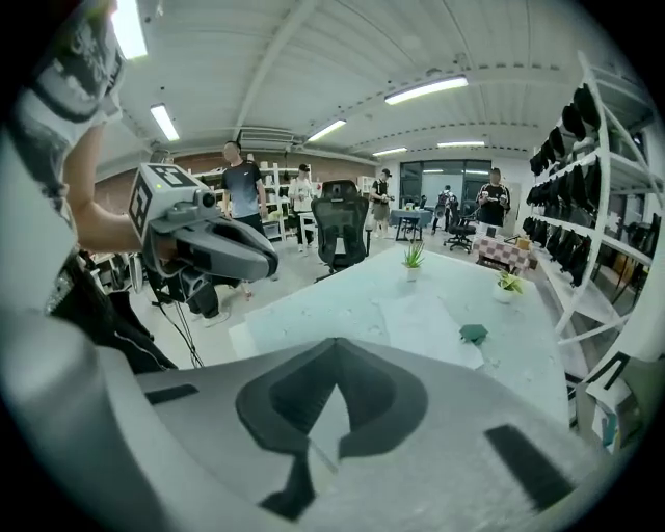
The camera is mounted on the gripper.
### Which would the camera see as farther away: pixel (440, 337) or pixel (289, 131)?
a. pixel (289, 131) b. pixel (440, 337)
a.

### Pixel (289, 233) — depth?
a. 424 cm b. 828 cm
a.

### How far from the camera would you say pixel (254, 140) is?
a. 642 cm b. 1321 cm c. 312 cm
c.

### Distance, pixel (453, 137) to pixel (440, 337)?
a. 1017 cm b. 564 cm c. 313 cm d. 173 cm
b.

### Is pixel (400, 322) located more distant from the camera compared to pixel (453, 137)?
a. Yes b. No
b.

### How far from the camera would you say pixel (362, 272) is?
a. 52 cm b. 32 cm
a.

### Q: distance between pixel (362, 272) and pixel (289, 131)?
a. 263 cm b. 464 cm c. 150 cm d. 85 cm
b.

